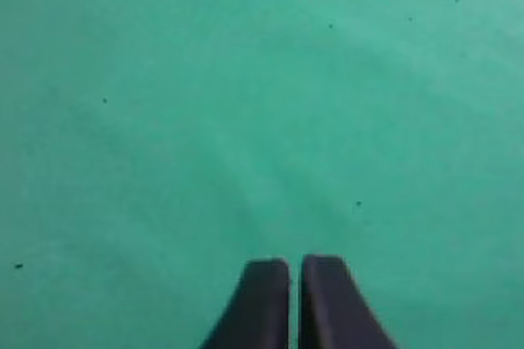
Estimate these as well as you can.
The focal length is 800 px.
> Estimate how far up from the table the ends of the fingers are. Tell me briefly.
The drop is 137 millimeters.
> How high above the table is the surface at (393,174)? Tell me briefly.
It's 0 millimeters up.
